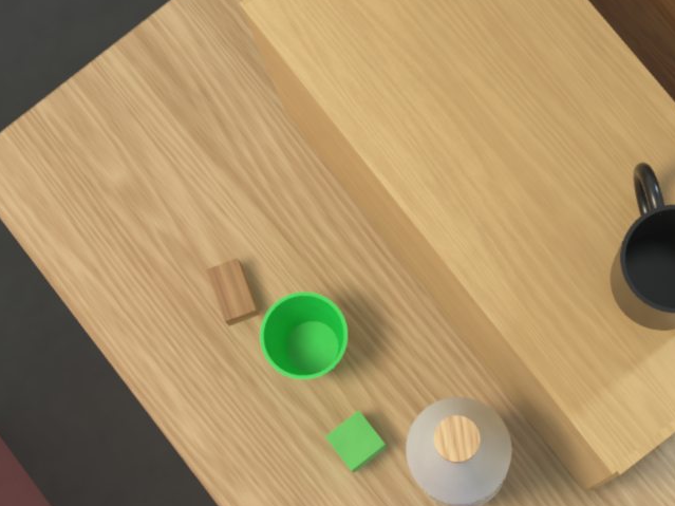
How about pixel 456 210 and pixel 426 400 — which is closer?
pixel 456 210

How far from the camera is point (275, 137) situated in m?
1.43

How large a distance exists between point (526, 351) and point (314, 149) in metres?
0.39

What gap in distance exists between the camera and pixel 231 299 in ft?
4.52

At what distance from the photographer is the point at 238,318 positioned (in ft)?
4.54

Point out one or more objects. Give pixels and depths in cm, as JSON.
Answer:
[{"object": "mug", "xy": [669, 260], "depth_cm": 109.4}, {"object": "block", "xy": [232, 292], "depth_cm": 137.8}, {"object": "bottle", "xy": [458, 452], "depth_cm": 106.8}, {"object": "cube", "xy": [356, 442], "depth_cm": 134.0}]

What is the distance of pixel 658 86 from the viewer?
112.0 centimetres

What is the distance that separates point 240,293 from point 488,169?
1.083 feet

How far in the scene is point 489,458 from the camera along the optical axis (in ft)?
3.76

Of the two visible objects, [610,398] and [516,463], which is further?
[516,463]

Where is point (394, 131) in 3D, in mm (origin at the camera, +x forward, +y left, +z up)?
(1129, -39, 83)

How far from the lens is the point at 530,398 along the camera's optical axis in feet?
4.02

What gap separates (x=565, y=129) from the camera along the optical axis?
3.674 ft

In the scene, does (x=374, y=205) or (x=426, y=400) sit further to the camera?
(x=426, y=400)

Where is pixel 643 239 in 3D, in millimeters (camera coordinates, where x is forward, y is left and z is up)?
(1098, -204, 9)

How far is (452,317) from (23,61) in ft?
4.01

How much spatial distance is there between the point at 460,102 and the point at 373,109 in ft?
0.20

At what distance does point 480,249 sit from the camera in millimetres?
1110
